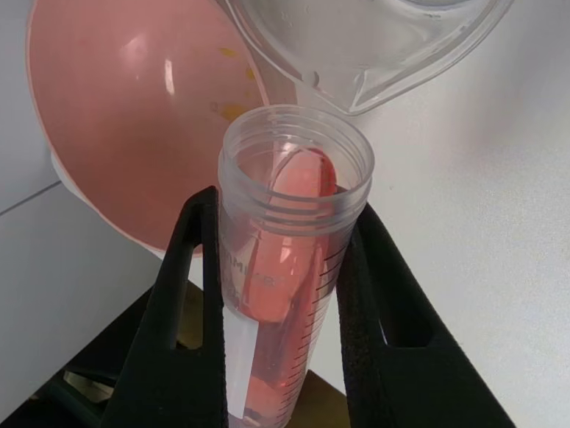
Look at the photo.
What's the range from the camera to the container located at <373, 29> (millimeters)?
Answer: 229
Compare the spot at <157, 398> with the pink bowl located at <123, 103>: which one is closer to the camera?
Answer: spot at <157, 398>
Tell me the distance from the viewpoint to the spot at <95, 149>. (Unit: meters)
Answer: 0.275
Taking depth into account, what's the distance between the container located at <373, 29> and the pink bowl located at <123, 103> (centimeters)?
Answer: 15.0
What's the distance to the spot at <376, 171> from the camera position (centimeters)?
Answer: 26.5
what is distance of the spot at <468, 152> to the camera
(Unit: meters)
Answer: 0.238
